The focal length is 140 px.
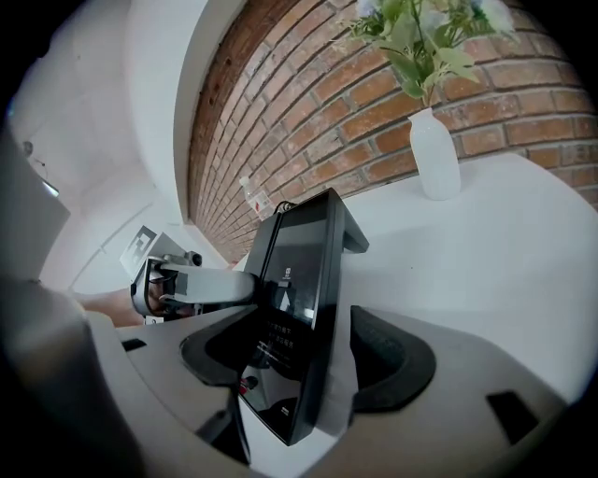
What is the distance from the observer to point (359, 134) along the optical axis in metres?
0.28

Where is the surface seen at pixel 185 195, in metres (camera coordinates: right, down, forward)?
(-1.224, -0.453, 1.234)

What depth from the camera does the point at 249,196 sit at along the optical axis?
43.8cm

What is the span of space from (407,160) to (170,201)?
2330 millimetres

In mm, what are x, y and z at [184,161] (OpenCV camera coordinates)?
(-791, -522, 739)

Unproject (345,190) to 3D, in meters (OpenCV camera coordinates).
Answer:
(0.134, -0.139, 0.394)

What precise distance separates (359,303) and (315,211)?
10.1 centimetres

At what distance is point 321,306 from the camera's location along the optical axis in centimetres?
9.3

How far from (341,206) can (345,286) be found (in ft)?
0.31

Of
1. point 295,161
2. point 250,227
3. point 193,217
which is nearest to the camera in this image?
point 295,161

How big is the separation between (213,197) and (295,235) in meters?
1.11

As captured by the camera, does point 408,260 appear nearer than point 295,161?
Yes

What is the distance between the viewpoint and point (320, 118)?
0.29 meters

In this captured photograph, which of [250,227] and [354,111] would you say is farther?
[250,227]

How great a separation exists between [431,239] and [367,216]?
5.34 inches

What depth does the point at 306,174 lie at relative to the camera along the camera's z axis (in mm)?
427

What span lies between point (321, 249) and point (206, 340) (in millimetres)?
91

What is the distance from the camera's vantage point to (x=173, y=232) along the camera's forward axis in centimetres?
197.2

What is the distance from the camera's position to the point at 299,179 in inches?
17.98

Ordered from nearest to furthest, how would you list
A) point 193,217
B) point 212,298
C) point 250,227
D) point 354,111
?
point 212,298 → point 354,111 → point 250,227 → point 193,217

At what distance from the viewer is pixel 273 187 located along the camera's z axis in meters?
0.55

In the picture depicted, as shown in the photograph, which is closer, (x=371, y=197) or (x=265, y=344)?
(x=265, y=344)

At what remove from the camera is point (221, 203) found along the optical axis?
944 mm
